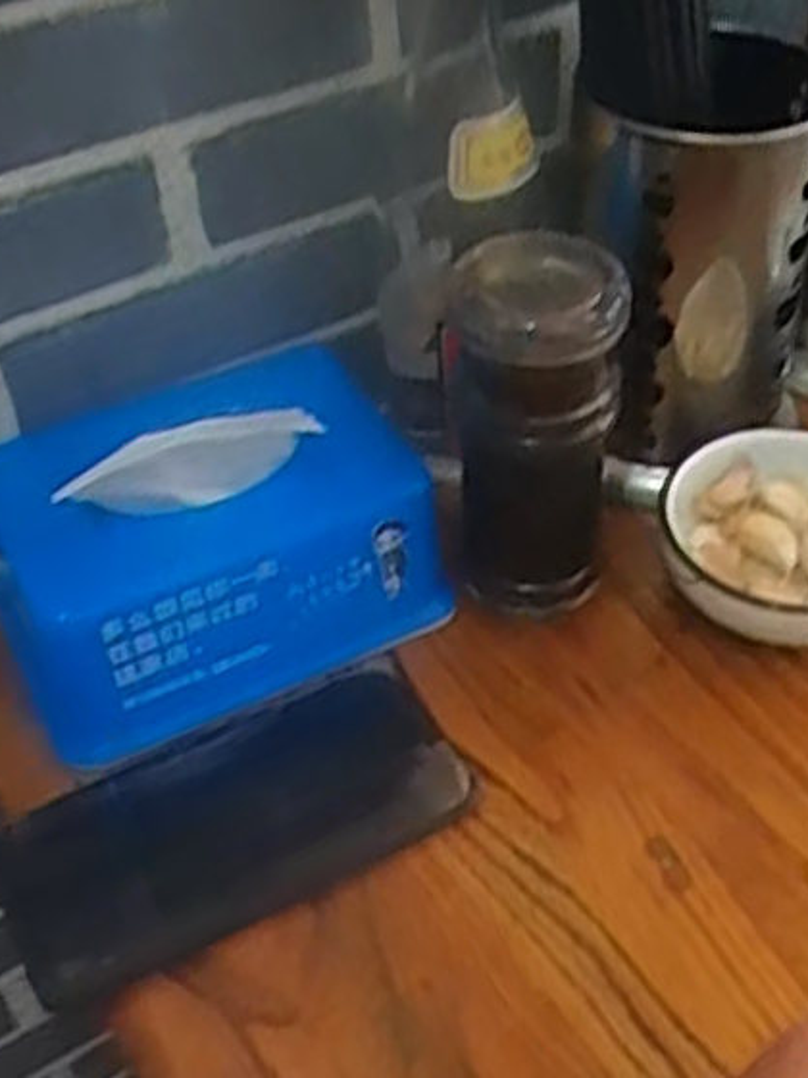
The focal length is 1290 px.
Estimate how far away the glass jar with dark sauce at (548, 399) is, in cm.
47.9
